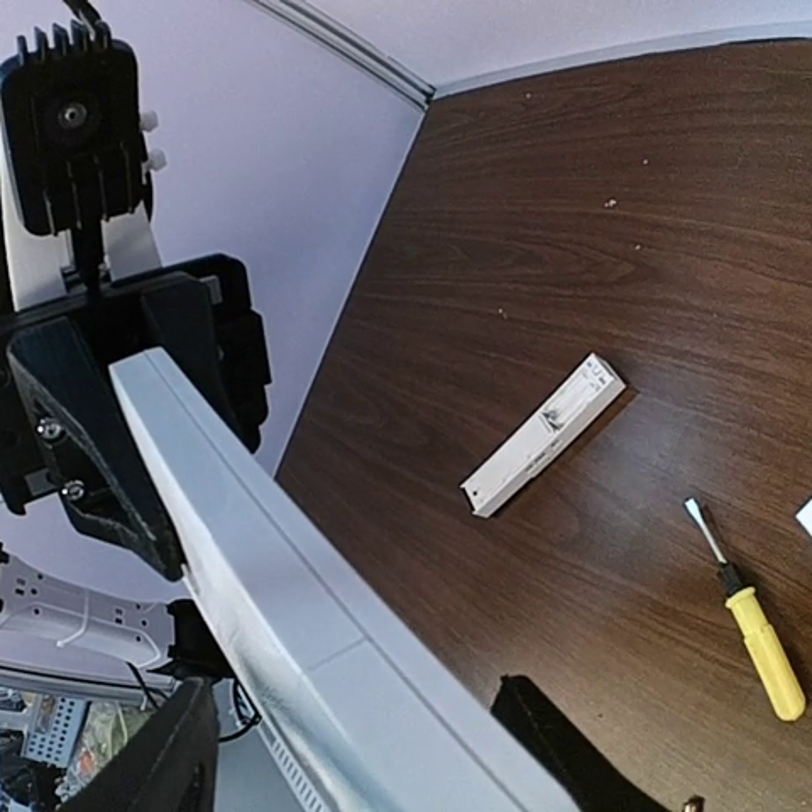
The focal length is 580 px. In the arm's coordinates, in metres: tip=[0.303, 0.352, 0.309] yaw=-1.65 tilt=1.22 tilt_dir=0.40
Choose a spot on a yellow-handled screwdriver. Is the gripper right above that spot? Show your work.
Yellow-handled screwdriver: pixel (760, 635)
Going straight down, the gripper lands at: (353, 709)
Gap right in the image: about 0.006 m
Gap up in the image: about 0.016 m
Image right, in the arm's axes = (cos(yaw), sin(yaw)) = (cos(-1.65), sin(-1.65)) = (-0.079, -0.997)
Image up, in the arm's axes = (-sin(yaw), cos(yaw)) = (0.997, -0.079)
Move = gap right * image right + gap up * image up = 0.006 * (-0.079, -0.997) + 0.016 * (0.997, -0.079) = (0.015, -0.007) m
New position = tip + move = (0.303, 0.352) + (0.015, -0.007) = (0.318, 0.345) m
Length of the move = sqrt(0.015^2 + (-0.007)^2) = 0.017 m
Lined up (within 0.02 m)? 0.017 < 0.02, so yes
